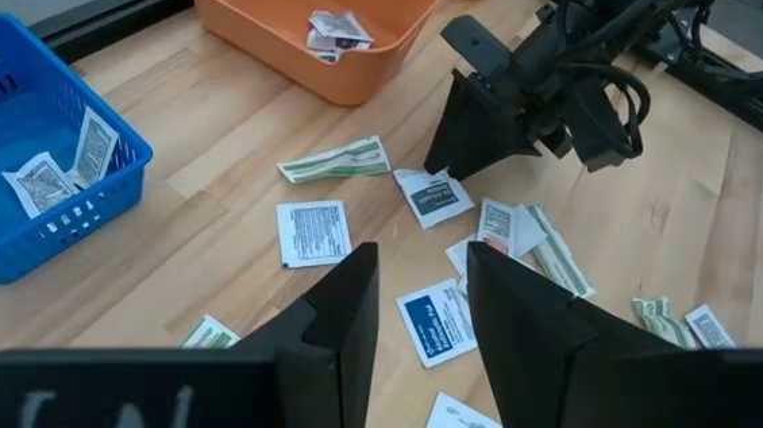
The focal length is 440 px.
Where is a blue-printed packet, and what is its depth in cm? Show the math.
Location: (439, 320)
Edge pixels: (425, 287), (452, 358)
Span in pixels = sqrt((452 - 425)**2 + (358 - 287)**2) = 76 px
Physical span ~ 5.0 cm
Depth = focal length * physical span / span in pixels = 440 * 5.0 / 76 = 28.9 cm
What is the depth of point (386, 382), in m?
0.273
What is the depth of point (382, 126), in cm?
38.7
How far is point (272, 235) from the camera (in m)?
0.307
